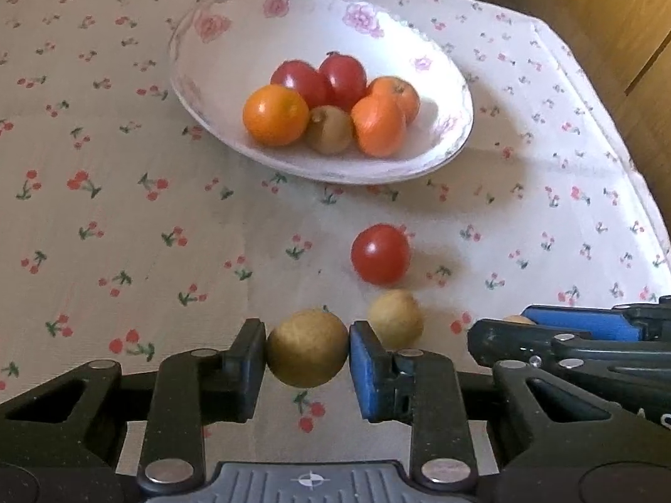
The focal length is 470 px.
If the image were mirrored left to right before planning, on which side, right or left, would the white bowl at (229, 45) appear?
Right
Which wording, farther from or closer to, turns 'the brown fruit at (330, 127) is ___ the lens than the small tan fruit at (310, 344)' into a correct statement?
Farther from
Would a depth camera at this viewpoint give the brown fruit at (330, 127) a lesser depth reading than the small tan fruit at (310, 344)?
No
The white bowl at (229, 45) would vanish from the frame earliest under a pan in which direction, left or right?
Right
